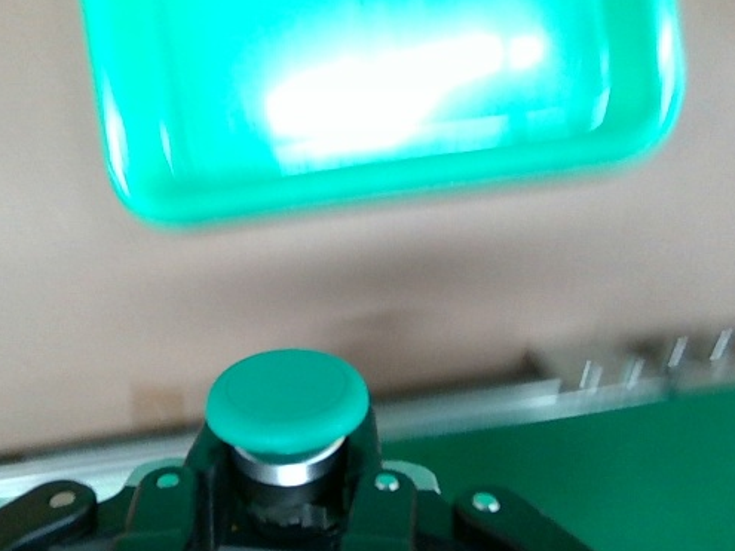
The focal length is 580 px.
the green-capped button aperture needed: 4 centimetres
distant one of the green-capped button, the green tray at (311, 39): The green tray
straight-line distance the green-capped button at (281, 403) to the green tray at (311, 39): 20 centimetres
